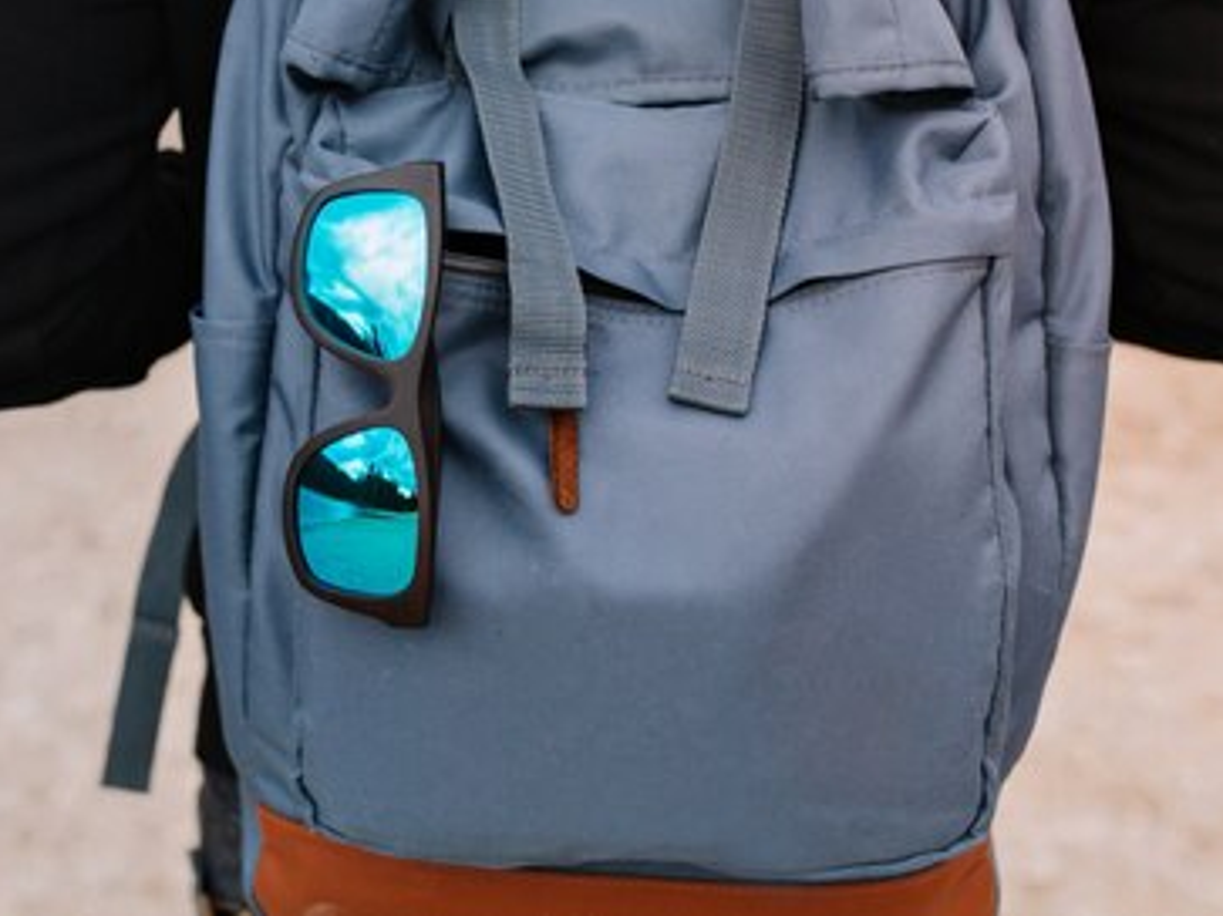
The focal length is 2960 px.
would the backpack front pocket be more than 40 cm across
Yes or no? No.
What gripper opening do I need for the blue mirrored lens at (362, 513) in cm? 5.2
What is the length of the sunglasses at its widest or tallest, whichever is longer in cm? 14.1
